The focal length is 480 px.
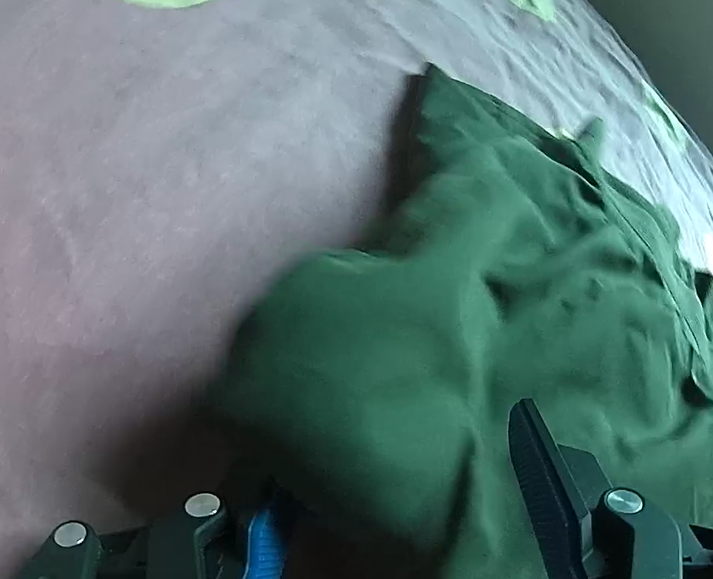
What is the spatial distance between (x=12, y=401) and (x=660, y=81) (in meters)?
0.853

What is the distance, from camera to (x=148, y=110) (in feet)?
0.436

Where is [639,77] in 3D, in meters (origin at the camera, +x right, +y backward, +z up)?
(0.332, -0.457, 0.260)

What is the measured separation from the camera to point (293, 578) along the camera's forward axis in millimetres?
107

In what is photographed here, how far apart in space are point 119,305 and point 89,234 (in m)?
0.021

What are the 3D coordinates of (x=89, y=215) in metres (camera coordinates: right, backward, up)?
(-0.072, -0.113, 0.020)

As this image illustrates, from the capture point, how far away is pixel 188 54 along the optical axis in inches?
5.83

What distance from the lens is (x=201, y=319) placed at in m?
0.122

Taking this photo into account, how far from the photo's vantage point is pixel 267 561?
75 mm

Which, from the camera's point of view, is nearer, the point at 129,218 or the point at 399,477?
the point at 399,477

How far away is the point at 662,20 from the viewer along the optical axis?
538 millimetres

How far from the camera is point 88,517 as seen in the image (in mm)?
88

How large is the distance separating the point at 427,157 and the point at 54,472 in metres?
0.164

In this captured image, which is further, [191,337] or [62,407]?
[191,337]

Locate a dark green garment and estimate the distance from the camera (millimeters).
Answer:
(486, 316), 135 millimeters

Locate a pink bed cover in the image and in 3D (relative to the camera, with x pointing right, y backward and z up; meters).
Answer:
(22, 163), at (-0.094, -0.105, 0.034)

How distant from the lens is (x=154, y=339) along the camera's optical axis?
113mm

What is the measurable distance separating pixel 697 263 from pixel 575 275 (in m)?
0.338

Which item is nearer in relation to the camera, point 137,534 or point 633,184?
point 137,534
